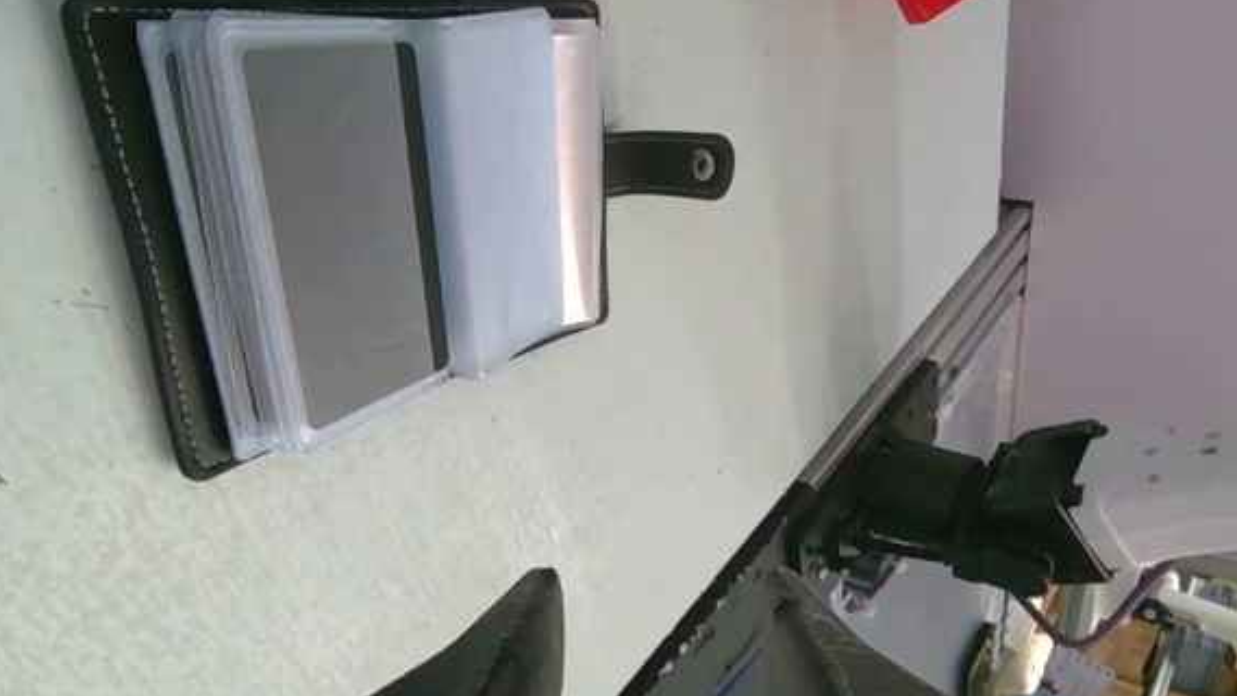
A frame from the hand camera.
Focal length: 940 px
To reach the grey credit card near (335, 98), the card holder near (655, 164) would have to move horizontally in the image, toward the left.
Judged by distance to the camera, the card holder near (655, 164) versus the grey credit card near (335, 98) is farther.
